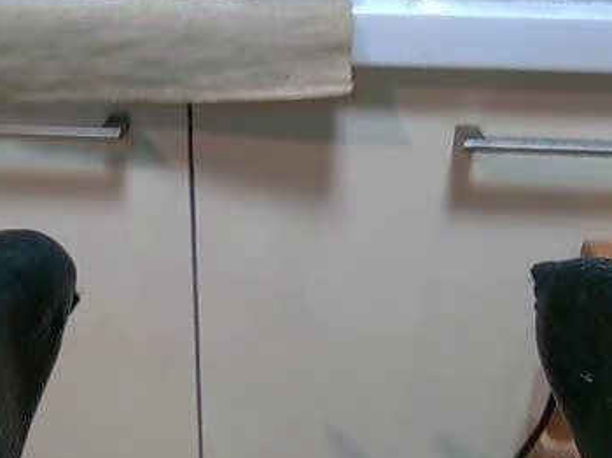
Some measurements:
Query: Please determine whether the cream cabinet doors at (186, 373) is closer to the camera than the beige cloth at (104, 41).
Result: No
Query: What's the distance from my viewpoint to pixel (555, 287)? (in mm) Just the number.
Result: 100
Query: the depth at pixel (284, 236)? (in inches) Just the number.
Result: 21.5
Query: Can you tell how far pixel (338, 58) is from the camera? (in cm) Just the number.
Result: 44.7
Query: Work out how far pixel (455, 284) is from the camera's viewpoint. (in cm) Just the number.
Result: 56.3
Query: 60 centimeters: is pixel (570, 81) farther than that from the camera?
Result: No
